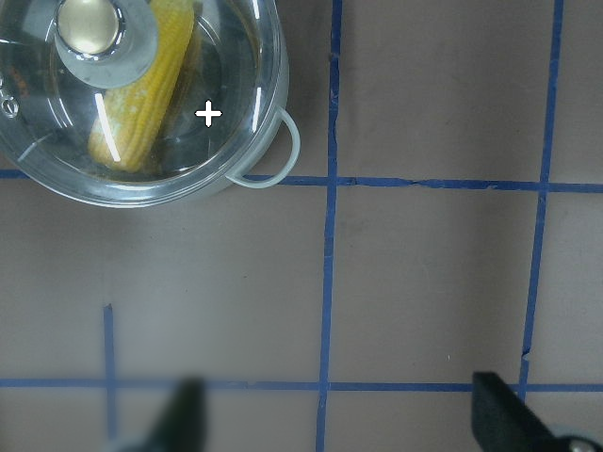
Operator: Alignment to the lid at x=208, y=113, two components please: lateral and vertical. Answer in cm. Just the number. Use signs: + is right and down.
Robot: -10.5, -14.2
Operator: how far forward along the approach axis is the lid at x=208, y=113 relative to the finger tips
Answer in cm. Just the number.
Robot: 27.6
